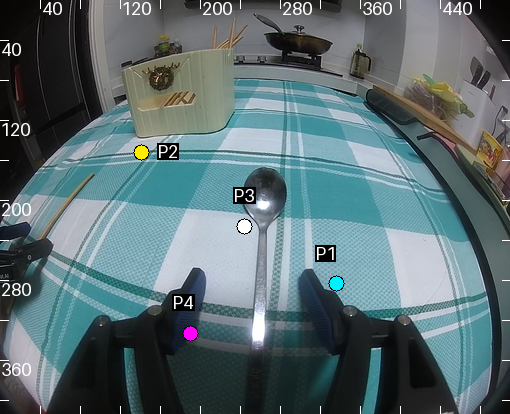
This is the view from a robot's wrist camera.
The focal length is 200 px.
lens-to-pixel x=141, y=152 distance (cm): 23.0
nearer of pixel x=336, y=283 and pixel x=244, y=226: pixel x=336, y=283
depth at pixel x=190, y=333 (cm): 9.7
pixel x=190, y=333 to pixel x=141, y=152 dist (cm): 23.9
